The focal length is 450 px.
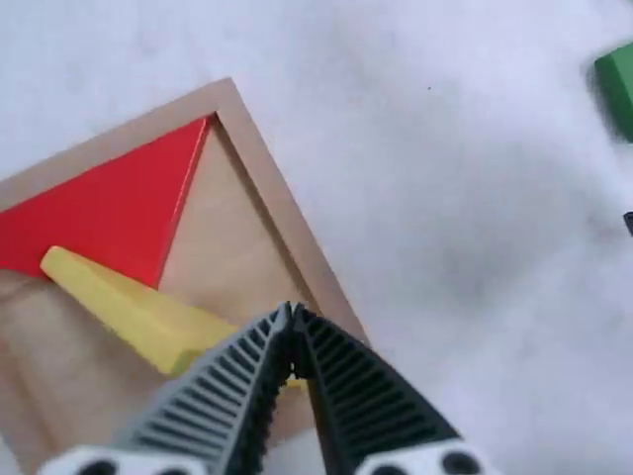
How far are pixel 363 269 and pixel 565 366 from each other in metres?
0.084

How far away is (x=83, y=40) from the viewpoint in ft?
0.512

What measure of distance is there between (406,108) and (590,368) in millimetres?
119

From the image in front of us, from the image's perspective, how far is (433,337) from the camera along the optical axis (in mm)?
163

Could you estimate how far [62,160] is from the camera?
0.507 feet

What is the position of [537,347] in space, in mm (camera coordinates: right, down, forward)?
(82, 40, 166)

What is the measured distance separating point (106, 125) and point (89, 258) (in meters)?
0.047

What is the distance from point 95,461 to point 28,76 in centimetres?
13.9

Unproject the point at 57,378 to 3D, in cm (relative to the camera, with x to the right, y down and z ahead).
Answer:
(-8.8, 4.7, 15.3)

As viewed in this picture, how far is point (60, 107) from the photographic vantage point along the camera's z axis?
155 millimetres

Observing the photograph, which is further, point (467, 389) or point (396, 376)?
point (467, 389)

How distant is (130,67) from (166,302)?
0.272 ft

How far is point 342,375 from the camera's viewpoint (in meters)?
0.097

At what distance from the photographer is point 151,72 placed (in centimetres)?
15.8

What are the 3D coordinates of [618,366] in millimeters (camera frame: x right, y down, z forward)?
(114, 48, 168)

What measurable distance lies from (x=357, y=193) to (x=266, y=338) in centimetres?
7.2

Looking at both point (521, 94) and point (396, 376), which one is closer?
point (396, 376)

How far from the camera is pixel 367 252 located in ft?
0.531

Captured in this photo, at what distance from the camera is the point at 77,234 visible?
152 mm

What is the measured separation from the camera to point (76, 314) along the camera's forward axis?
0.504ft

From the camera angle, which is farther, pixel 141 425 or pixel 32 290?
pixel 32 290
